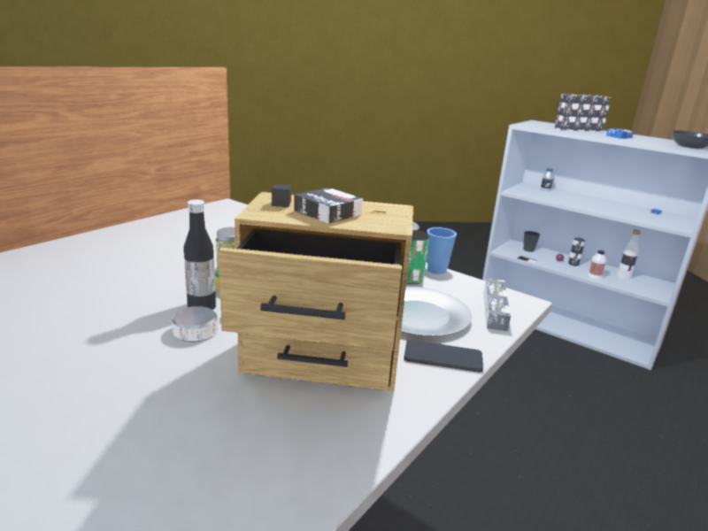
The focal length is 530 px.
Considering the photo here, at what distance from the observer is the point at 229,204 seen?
179.7 centimetres

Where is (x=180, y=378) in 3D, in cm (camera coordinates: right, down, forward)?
(-29.2, 19.0, 89.2)

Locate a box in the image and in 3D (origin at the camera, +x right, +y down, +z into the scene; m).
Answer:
(327, 205), at (-0.040, -0.091, 0.803)

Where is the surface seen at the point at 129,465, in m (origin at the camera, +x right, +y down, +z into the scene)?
(-0.301, 0.268, 0.710)

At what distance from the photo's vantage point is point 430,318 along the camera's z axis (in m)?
1.136

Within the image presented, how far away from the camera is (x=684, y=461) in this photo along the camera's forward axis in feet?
6.062

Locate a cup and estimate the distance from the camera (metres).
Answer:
[439, 250], 1.333 metres

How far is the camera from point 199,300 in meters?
1.088

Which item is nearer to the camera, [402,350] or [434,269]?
[402,350]

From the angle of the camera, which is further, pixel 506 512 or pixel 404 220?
pixel 506 512

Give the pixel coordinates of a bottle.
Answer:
(199, 260)

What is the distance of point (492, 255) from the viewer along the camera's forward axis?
2.688m

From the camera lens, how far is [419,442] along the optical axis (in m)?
0.788

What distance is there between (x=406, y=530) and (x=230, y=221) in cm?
104.9

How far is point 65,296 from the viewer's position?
3.703ft

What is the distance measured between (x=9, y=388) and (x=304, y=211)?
547 millimetres

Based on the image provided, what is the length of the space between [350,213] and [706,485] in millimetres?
1692

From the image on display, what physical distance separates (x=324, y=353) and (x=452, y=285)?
53.7 centimetres

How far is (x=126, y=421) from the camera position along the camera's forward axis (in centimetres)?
78.7

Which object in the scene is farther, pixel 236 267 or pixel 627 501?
pixel 627 501
